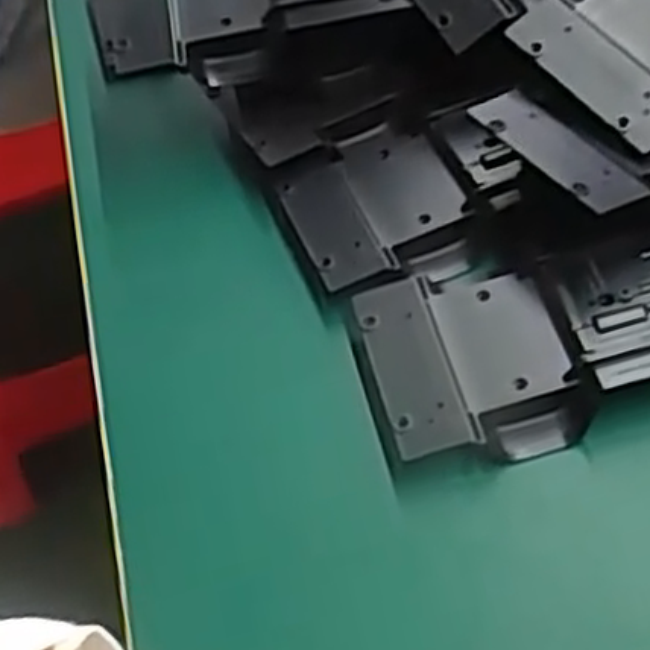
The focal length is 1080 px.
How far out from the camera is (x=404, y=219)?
40.3cm

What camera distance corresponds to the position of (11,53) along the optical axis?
85.9 cm

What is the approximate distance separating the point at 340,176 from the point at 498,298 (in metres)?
0.088

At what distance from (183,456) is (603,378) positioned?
0.240m

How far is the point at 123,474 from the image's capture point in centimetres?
52.6

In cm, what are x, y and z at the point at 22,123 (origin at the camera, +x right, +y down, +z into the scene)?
(-25.2, -16.8, 93.2)

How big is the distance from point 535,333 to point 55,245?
1.304 meters

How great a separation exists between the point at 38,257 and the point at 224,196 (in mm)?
1165

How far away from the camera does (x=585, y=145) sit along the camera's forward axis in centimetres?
37.0

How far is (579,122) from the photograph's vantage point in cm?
37.6

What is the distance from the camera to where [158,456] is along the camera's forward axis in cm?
52.1

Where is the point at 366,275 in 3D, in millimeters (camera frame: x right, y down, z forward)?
(16, -18, 392)

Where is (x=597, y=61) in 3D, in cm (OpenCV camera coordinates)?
(9.7, -9.4, 38.0)

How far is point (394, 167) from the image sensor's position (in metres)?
0.424

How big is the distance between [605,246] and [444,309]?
0.198 feet

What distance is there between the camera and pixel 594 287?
36.3 cm

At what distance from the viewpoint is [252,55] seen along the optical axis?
433 millimetres

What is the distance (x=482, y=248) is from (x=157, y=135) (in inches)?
6.39
